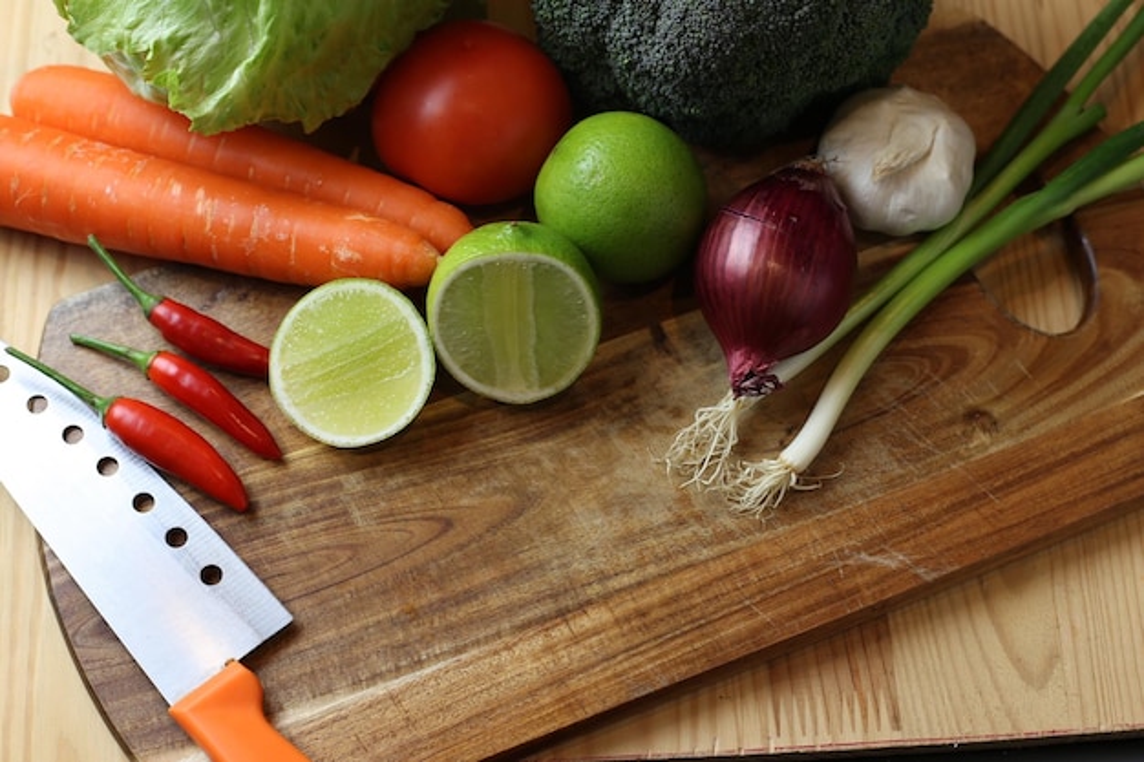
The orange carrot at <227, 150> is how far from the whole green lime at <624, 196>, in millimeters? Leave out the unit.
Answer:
141
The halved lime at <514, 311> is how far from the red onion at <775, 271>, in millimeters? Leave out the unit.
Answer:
81
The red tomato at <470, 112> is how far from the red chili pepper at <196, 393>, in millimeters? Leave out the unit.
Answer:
127
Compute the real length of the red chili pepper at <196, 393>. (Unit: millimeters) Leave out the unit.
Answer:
74
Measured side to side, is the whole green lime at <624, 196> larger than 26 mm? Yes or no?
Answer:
Yes.
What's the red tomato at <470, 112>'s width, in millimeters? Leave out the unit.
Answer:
66
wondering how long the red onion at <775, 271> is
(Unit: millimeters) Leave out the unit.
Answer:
77
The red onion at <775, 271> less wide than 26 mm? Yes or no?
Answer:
No.
